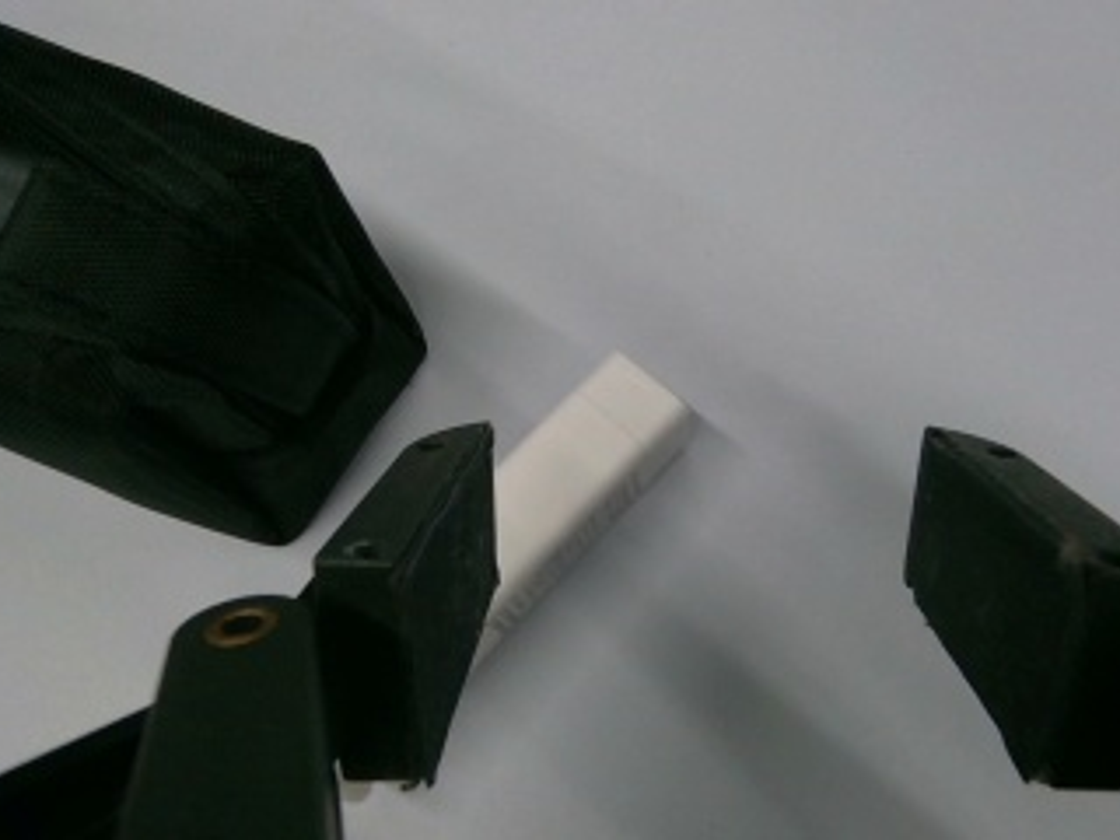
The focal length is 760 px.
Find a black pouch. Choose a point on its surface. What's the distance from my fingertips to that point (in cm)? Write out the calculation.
Where the fingertips would meet: at (688, 464), depth ≈ 11.2 cm
Black pouch: at (152, 323), depth ≈ 10.2 cm
Forward = object depth - fingertip depth = 10.2 - 11.2 = -1.0 cm
Right of the fingertips ≈ -7.3 cm
Down from the fingertips ≈ -2.0 cm
Straight-line distance = √(forward² + right² + down²) = √((-1.0)² + (-7.3)² + (-2.0)²) = 7.6 cm
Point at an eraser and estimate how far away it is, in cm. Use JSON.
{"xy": [575, 474], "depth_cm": 13.8}
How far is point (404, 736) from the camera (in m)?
0.068
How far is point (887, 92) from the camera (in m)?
0.189
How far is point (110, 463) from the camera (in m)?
0.114
